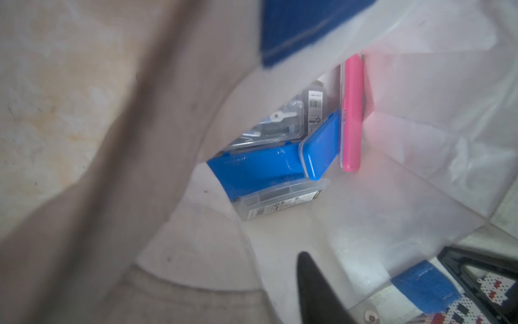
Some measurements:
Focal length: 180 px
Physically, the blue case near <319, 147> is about 90 mm in length.
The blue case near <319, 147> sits 231 mm from the camera.
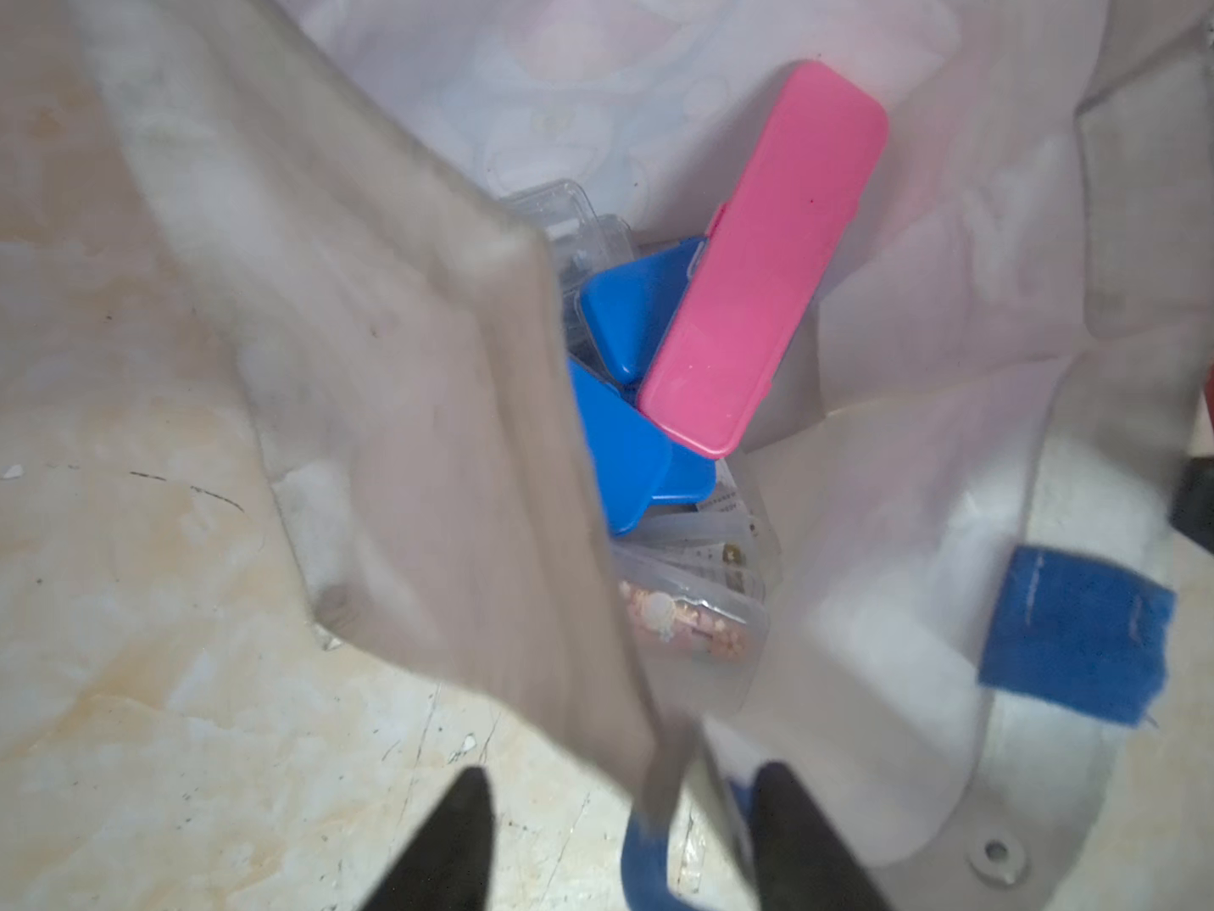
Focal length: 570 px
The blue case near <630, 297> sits 257 mm from the camera.
